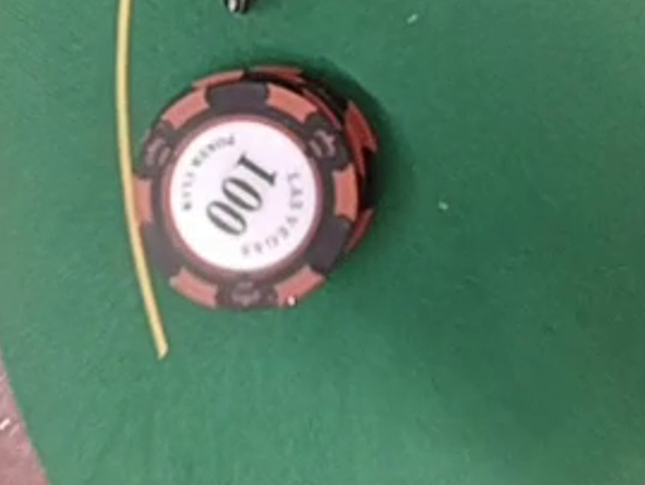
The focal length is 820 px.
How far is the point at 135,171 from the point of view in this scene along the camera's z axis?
5.54 inches

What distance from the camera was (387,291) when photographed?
153 mm

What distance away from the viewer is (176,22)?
0.494 feet

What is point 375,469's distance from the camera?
157 mm

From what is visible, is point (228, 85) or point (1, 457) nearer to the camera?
point (228, 85)

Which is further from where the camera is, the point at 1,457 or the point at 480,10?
the point at 1,457

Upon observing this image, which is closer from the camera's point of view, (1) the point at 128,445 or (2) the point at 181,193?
(2) the point at 181,193

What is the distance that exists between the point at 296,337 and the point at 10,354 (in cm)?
6.1

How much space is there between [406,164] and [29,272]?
0.078 meters

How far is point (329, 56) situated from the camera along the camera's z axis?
149mm

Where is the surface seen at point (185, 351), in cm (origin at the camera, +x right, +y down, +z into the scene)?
(-2.7, 2.1, 15.8)

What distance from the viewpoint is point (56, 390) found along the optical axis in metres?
0.161

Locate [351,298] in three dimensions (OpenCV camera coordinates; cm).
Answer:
(0.5, 1.1, 15.4)

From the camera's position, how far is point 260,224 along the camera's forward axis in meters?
0.139

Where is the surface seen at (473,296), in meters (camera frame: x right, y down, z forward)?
(0.028, 0.010, 0.152)

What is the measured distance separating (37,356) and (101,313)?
18mm

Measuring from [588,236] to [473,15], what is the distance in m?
0.047

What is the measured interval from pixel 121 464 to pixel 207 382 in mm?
27

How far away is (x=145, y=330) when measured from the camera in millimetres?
158

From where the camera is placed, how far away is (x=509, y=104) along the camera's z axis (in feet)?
0.482
